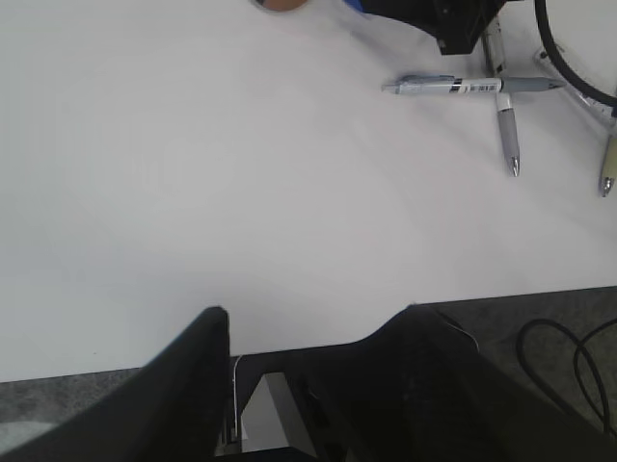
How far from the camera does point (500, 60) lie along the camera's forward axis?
39.4 cm

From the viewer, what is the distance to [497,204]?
0.394 m

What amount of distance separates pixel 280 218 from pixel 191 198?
0.065 m

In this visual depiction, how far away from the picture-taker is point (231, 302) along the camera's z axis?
0.341 meters

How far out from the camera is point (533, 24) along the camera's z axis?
1.354 ft

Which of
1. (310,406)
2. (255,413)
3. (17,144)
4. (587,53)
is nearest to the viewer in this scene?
(17,144)

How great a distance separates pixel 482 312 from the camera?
1283mm

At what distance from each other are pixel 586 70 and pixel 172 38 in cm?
35.1

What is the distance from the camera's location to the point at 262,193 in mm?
350

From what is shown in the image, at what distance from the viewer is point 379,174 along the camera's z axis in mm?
372

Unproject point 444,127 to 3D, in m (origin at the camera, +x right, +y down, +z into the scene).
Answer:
(0.110, -0.072, 0.387)

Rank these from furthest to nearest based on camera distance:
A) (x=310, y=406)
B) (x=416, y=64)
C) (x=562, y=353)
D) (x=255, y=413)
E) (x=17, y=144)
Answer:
(x=562, y=353)
(x=255, y=413)
(x=310, y=406)
(x=416, y=64)
(x=17, y=144)

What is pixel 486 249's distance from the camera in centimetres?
38.9

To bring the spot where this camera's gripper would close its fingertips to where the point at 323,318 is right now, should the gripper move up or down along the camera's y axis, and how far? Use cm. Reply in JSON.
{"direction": "down", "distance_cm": 4.5}

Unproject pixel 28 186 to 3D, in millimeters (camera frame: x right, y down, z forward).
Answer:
(-186, -19, 317)

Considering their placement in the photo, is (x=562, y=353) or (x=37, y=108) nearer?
(x=37, y=108)

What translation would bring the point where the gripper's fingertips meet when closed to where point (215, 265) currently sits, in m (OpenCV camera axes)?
(-0.070, 0.004, 0.219)

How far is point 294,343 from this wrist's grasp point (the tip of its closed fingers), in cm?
23.8

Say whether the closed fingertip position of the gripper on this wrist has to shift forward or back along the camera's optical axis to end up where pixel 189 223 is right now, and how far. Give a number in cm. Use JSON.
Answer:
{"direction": "forward", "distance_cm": 21.7}

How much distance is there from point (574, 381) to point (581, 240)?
115.9cm

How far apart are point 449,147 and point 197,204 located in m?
0.206

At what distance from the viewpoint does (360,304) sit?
36.2 cm

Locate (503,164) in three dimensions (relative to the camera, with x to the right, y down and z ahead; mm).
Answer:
(162, -43, 397)

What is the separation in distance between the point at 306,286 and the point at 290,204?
6.2 centimetres

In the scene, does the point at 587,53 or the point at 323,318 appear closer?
the point at 323,318

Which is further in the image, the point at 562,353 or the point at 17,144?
the point at 562,353

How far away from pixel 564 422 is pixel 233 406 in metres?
1.019
